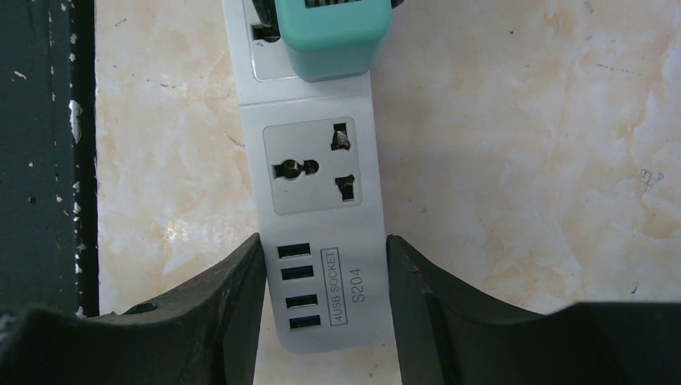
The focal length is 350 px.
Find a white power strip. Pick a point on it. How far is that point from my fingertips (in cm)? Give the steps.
Where the fingertips would meet: pixel (331, 242), depth ≈ 14.9 cm
White power strip: pixel (306, 119), depth ≈ 12.6 cm
Forward = object depth - fingertip depth = 12.6 - 14.9 = -2.3 cm
Right of the fingertips ≈ -0.9 cm
Down from the fingertips ≈ -4.8 cm
Total distance = √(forward² + right² + down²) = √((-2.3)² + (-0.9)² + (-4.8)²) = 5.4 cm
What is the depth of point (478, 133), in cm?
16.3
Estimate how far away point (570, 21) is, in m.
0.157
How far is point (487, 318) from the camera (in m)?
0.064
